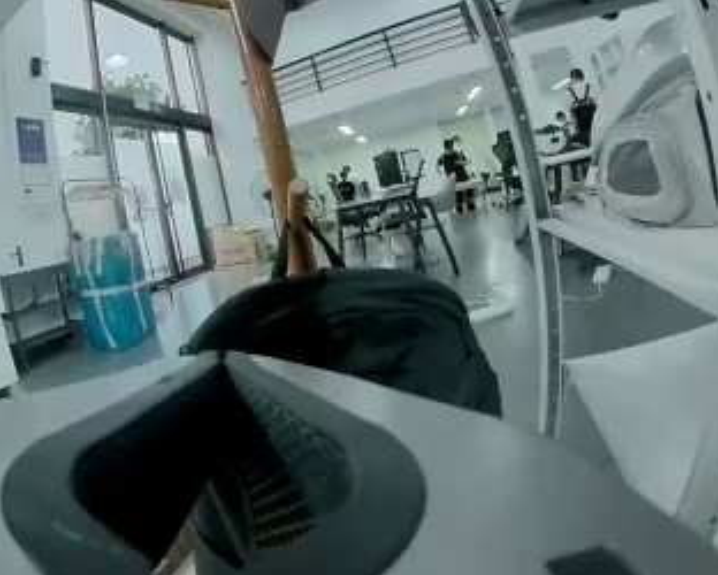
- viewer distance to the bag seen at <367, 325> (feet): 1.1
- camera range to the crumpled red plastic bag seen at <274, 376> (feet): Not in frame
